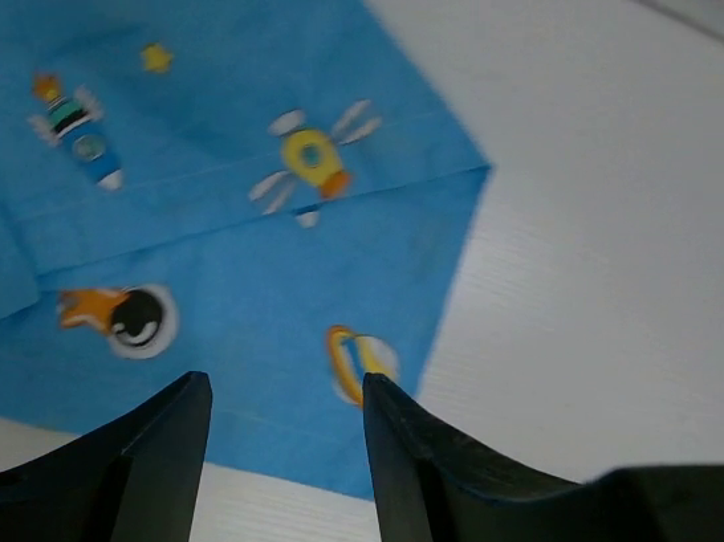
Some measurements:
forward fingertip travel left to the cloth at [159, 100] (cm):
15.0
sideways alignment to the cloth at [159, 100] (cm; count right as positive):
-6.0
